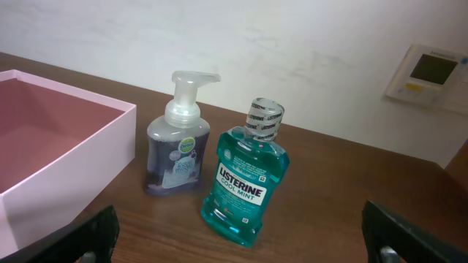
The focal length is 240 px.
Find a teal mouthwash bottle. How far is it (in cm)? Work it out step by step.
Pixel: (254, 159)
Endpoints: (218, 156), (279, 182)
Apparent span = √((279 − 218)² + (182 − 156)²) = 66 px
Physical span ≈ 6.9 cm
Distance from the camera = focal length × physical span / apparent span = 240 × 6.9 / 66 = 25.1 cm
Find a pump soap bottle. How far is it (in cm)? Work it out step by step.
Pixel: (178, 131)
Endpoints: (147, 127), (207, 139)
Apparent span = √((207 − 147)² + (139 − 127)²) = 61 px
Physical span ≈ 7.7 cm
Distance from the camera = focal length × physical span / apparent span = 240 × 7.7 / 61 = 30.3 cm
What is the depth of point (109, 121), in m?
0.355
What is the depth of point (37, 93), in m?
0.349
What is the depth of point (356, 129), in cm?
62.3
